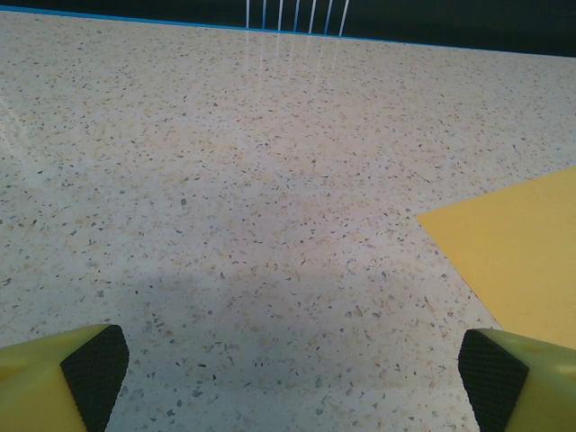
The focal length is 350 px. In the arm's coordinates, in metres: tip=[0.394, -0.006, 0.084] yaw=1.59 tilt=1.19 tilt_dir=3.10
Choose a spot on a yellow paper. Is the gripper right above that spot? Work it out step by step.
Yellow paper: at (508, 238)
Where the gripper would land: (271, 408)
Error right in the picture ≈ 0.151 m
Error up in the picture ≈ 0.103 m
Picture right, in the arm's axes = (cos(yaw), sin(yaw)) = (cos(1.59), sin(1.59)) = (-0.019, 1.000)
Picture up, in the arm's axes = (-sin(yaw), cos(yaw)) = (-1.000, -0.019)
Move = error right * picture right + error up * picture up = 0.151 * (-0.019, 1.000) + 0.103 * (-1.000, -0.019) = (-0.106, 0.149) m
Goal = tip + move = (0.394, -0.006) + (-0.106, 0.149) = (0.288, 0.143) m
Length of the move = sqrt((-0.106)^2 + 0.149^2) = 0.183 m
Lined up (within 0.02 m)? 0.183 >= 0.02, so no
